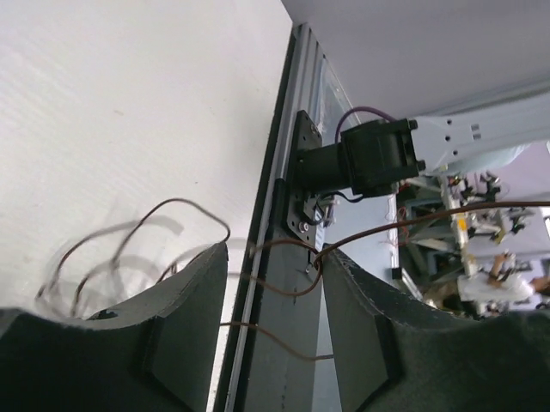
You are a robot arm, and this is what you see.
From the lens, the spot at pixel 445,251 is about 395.0 cm away.
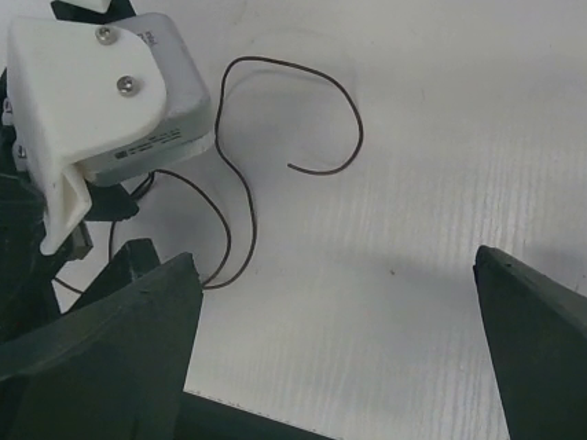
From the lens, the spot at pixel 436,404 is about 23.5 cm away.
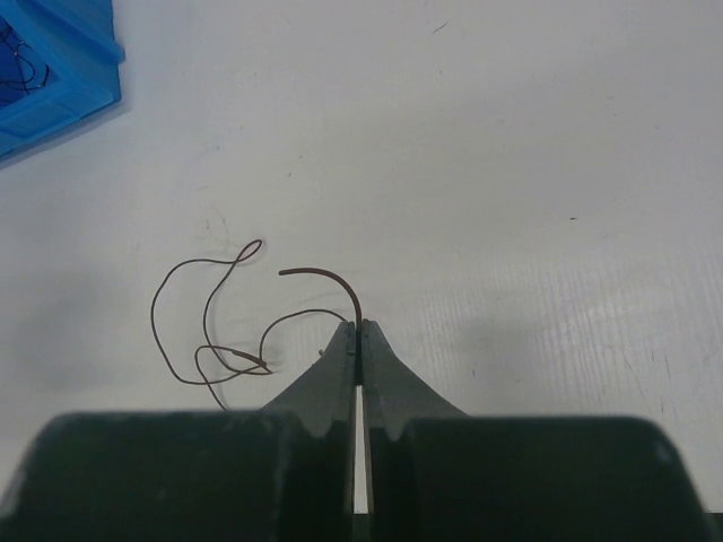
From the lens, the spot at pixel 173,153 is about 40.5 cm away.
